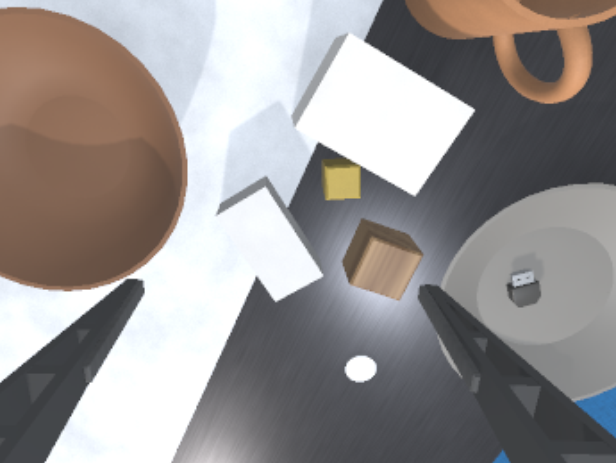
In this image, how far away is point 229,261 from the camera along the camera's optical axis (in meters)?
0.304

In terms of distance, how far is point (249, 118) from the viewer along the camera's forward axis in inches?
10.52

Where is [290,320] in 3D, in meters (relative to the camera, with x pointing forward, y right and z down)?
(0.326, -0.016, 0.066)

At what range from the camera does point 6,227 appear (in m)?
0.257

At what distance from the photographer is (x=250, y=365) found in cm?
33.9

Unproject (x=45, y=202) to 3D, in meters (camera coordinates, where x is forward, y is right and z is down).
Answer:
(0.271, -0.177, -0.019)

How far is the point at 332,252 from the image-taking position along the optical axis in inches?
12.10

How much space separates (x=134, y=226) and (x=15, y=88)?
0.360 feet

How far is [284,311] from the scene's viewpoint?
1.059 feet

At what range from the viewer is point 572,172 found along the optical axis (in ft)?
0.977

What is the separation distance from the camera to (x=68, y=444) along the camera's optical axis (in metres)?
0.357

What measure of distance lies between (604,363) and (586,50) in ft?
0.812
